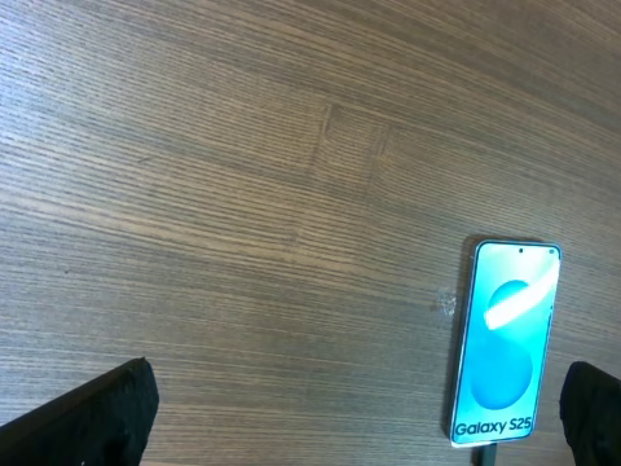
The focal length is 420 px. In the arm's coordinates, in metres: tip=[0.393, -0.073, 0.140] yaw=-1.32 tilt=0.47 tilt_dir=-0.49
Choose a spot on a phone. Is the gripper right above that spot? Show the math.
Phone: pixel (512, 289)
Where the gripper would land: (276, 263)
Offset right in the picture ≈ 0.158 m
Offset up in the picture ≈ -0.025 m
Picture right, in the arm's axes = (cos(yaw), sin(yaw)) = (cos(-1.32), sin(-1.32)) = (0.248, -0.969)
Picture up, in the arm's axes = (-sin(yaw), cos(yaw)) = (0.969, 0.248)
Move = offset right × picture right + offset up × picture up = 0.158 × (0.248, -0.969) + (-0.025) × (0.969, 0.248) = (0.015, -0.159) m
New position = tip + move = (0.393, -0.073) + (0.015, -0.159) = (0.408, -0.232) m
Distance to move = √(0.015² + (-0.159)²) = 0.160 m
Lined up (within 0.02 m)? 0.160 ≥ 0.02, so no
